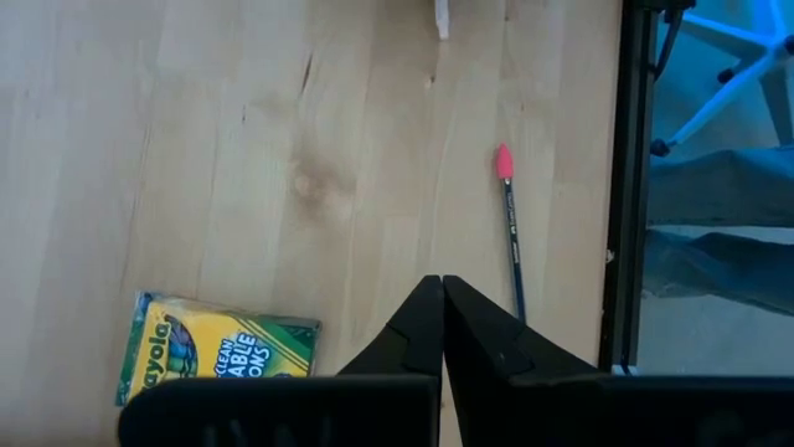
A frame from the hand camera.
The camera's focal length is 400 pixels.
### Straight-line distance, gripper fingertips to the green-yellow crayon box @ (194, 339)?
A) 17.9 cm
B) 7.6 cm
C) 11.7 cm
A) 17.9 cm

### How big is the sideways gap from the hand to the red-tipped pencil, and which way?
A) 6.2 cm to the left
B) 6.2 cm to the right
B) 6.2 cm to the right

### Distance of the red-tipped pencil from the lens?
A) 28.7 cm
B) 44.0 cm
A) 28.7 cm

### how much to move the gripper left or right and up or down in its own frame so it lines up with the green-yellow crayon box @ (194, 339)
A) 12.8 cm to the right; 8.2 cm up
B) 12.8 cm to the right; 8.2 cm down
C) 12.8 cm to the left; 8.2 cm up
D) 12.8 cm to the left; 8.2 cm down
D) 12.8 cm to the left; 8.2 cm down

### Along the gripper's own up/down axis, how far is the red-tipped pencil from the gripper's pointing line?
0.7 cm up

